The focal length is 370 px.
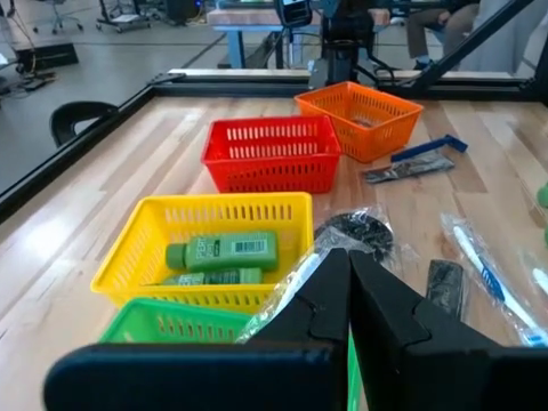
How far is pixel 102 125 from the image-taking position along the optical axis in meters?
0.667

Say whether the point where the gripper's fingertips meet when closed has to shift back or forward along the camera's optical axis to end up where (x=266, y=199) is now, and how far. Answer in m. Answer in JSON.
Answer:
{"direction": "forward", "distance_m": 0.255}

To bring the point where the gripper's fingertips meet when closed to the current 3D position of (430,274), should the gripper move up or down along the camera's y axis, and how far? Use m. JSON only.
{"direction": "down", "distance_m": 0.046}

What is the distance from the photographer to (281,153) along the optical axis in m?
0.549

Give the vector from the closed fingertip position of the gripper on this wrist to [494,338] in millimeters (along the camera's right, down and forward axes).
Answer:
(156, 87, 171)

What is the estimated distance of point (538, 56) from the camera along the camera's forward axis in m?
0.722

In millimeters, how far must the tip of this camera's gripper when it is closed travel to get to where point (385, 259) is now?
274

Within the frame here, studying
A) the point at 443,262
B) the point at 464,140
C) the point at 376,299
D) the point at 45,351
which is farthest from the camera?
the point at 464,140

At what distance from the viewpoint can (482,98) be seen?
2.321 feet

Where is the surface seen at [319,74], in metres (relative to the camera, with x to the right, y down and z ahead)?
(0.089, -0.253, 0.712)

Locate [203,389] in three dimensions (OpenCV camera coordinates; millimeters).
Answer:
(-6, 17, 35)

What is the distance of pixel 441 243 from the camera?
1.235 ft

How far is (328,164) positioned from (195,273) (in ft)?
0.657

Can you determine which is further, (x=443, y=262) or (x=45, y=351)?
(x=443, y=262)

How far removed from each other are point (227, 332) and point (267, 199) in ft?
0.485

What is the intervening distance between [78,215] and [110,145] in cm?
20.1

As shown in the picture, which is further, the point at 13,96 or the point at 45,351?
the point at 13,96

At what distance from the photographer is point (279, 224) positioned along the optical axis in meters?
0.373

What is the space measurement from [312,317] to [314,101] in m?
0.580

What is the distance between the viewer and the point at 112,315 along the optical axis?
33.9cm

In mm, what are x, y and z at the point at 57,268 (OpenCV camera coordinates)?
(-219, 65, 398)

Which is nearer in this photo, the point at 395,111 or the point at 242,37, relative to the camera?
the point at 395,111

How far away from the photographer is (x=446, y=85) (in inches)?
28.87

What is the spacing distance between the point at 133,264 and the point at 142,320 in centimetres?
7.9

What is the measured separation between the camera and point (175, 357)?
3.5cm

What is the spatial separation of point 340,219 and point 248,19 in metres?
1.810

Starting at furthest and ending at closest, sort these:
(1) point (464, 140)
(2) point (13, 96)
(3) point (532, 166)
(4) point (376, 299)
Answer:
(2) point (13, 96)
(1) point (464, 140)
(3) point (532, 166)
(4) point (376, 299)
